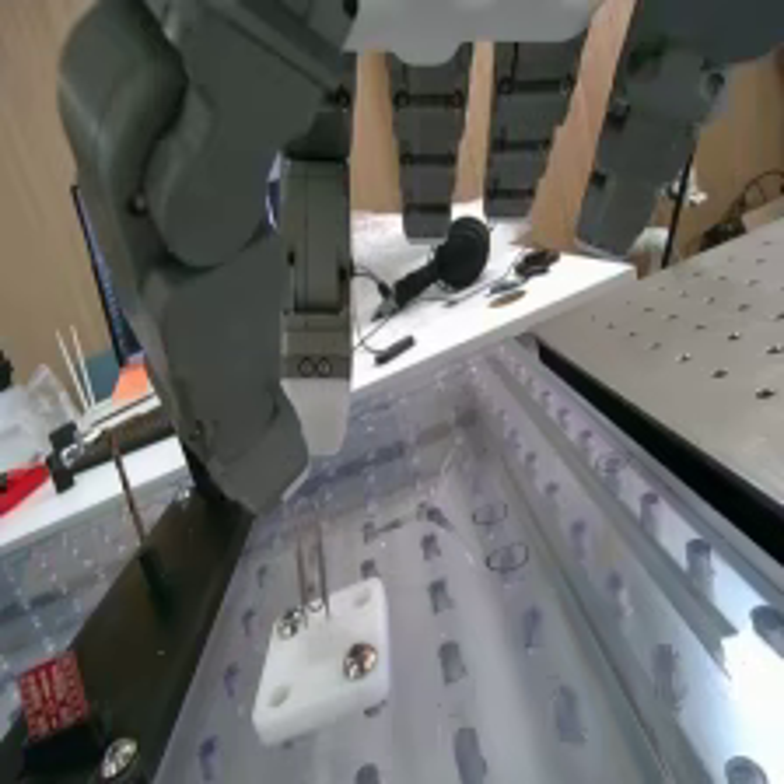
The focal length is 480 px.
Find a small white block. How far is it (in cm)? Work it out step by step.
Location: (302, 687)
Edges: (261, 685), (385, 636)
Span in the image = sqrt((385 - 261)**2 + (685 - 636)**2) = 133 px
Real span ~ 3.9 cm
Distance = focal length * real span / span in the image = 480 * 3.9 / 133 = 14.1 cm
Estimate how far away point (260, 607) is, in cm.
19.0
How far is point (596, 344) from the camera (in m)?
0.290
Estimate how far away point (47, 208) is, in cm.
256.7
